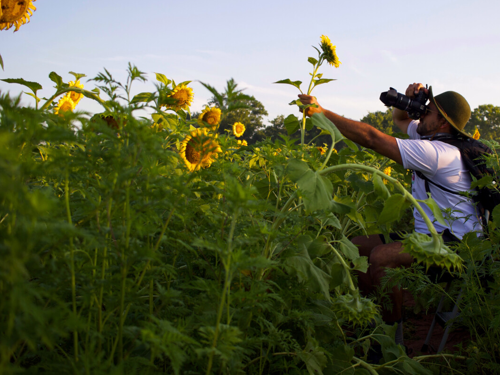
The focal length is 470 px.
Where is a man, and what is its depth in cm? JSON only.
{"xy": [423, 166], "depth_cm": 216.2}
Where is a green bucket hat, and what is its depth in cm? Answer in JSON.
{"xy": [452, 109], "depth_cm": 242.7}
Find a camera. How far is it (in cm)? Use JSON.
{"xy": [406, 102], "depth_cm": 240.1}
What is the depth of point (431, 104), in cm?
249.3
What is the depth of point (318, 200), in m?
1.056
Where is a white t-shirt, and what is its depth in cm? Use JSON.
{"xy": [444, 175], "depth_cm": 221.0}
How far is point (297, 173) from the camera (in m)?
1.079
